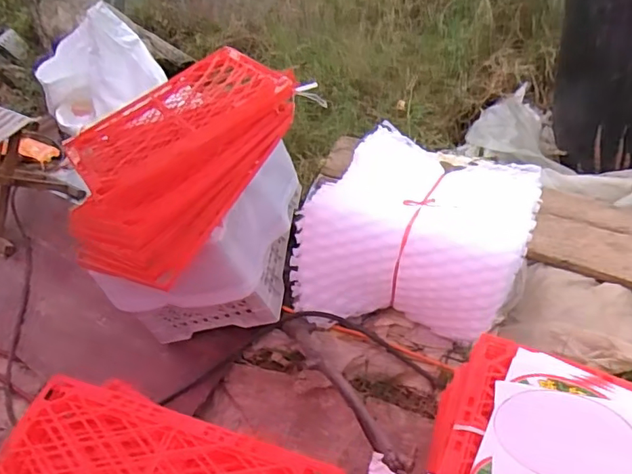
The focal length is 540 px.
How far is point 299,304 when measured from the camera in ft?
3.459

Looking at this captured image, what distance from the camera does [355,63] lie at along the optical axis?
1726 mm

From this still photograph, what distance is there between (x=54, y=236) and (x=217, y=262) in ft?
2.512

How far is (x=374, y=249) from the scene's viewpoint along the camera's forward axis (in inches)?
37.23

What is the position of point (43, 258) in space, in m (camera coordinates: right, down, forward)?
(-0.721, 0.056, 1.426)

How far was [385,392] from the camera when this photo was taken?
960 mm

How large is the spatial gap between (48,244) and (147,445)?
3.063ft

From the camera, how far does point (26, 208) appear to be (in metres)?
1.554

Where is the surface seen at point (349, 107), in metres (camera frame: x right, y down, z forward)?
(0.094, -0.366, 1.522)

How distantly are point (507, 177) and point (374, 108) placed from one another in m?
0.651

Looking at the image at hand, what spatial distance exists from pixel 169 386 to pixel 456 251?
64.1cm

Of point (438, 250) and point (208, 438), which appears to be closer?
point (208, 438)

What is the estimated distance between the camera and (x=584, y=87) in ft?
4.509

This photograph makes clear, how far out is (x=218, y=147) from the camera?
0.926m

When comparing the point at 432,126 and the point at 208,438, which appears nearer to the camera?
the point at 208,438

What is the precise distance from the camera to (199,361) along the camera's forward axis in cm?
109.9

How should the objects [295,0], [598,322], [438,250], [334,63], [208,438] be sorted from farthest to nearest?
[295,0] → [334,63] → [598,322] → [438,250] → [208,438]

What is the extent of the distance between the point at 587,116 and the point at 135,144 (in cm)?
113.0

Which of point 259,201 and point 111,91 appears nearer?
point 259,201

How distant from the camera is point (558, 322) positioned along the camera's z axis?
101.4 centimetres

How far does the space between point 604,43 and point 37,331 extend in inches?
59.37

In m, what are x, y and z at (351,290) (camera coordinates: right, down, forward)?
(0.068, 0.102, 1.039)

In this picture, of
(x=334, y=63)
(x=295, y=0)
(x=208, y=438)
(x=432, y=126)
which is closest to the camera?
(x=208, y=438)
